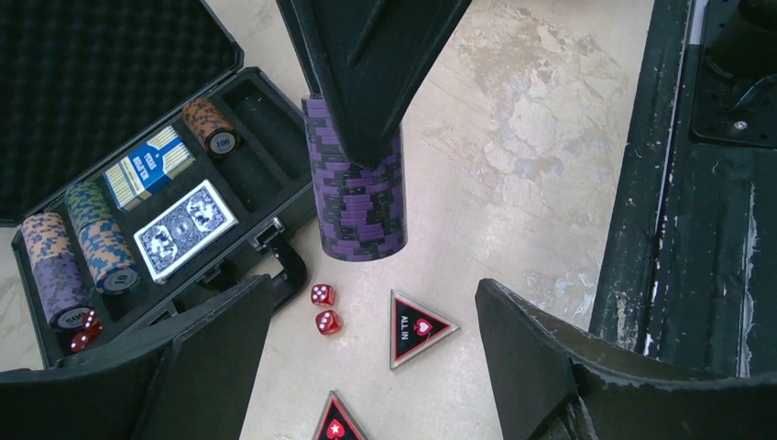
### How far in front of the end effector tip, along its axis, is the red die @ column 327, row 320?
9 cm

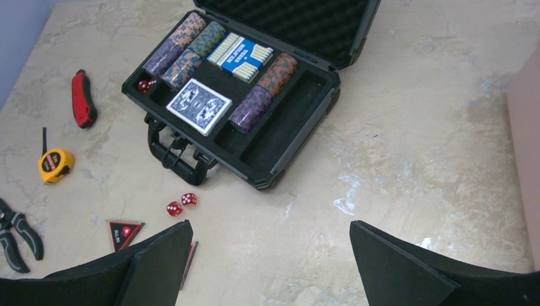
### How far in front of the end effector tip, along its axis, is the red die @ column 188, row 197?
19 cm

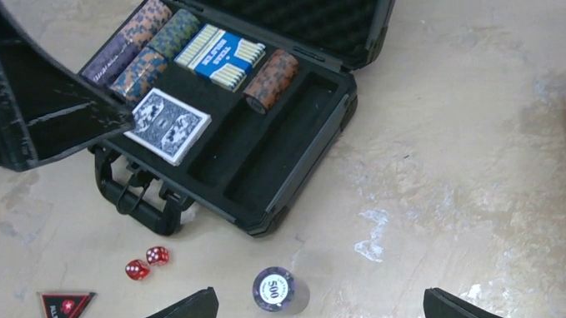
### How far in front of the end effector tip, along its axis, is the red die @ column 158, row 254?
18 cm

